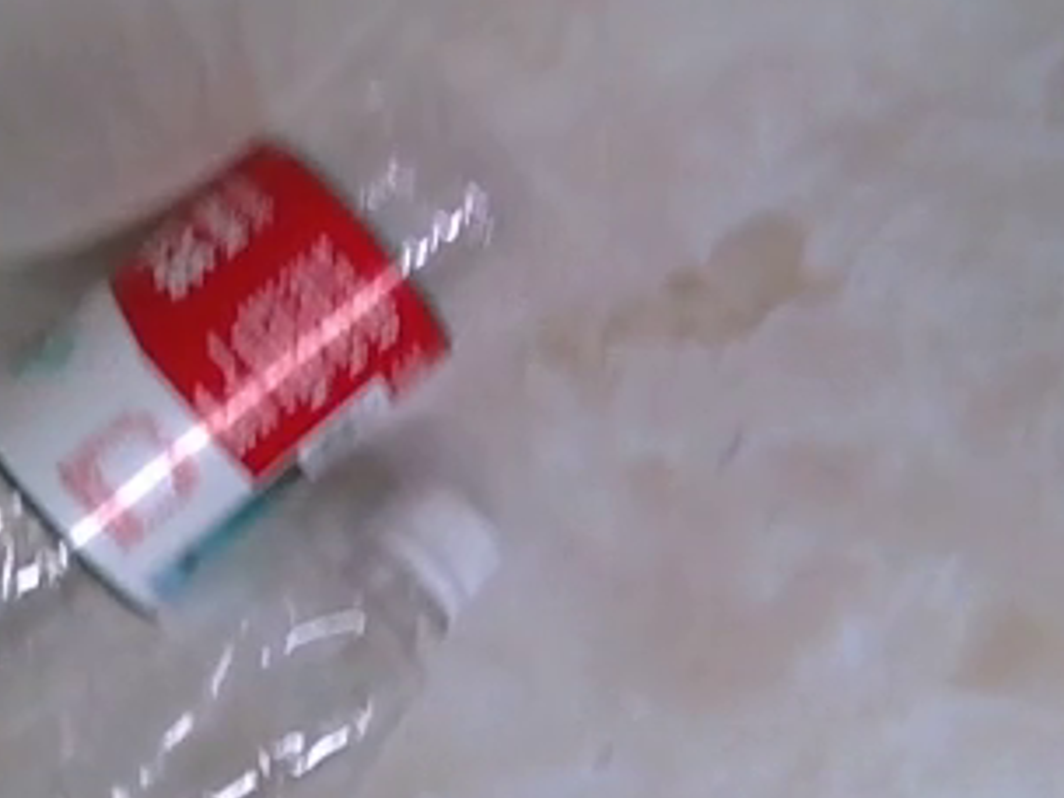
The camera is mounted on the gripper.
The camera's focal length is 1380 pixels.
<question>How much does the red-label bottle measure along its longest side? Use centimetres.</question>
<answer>9.0 cm</answer>
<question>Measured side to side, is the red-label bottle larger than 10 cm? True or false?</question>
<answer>False</answer>
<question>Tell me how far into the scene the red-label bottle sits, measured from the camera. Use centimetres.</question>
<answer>28.3 cm</answer>
